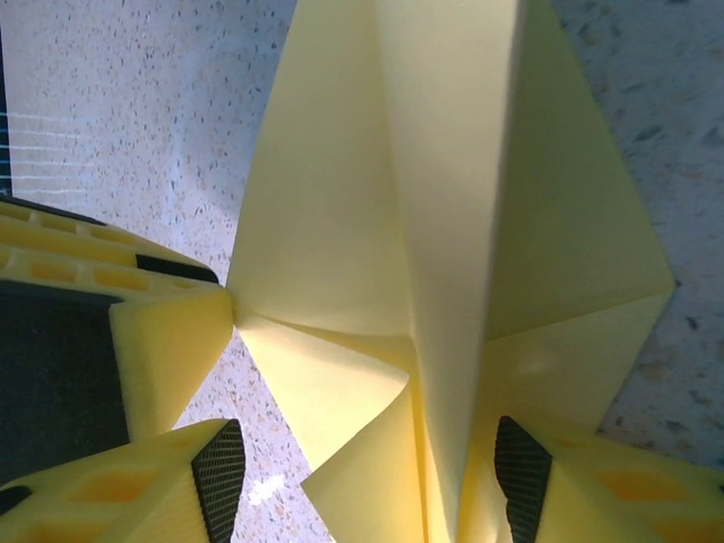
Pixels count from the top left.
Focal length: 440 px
Prompt: How far are the pincers' tips from the paper at (382, 260) (inches)? Reply in plain English.
Response: roughly 1.8 inches

